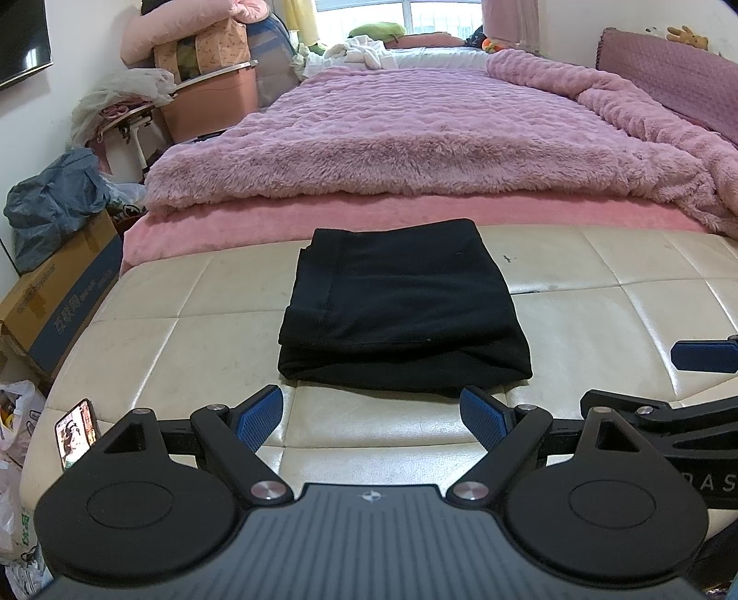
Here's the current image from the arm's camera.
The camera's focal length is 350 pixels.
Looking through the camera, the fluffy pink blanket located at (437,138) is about 20 inches away.
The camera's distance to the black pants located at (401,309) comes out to 13 inches.
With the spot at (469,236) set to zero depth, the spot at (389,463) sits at -6 inches.
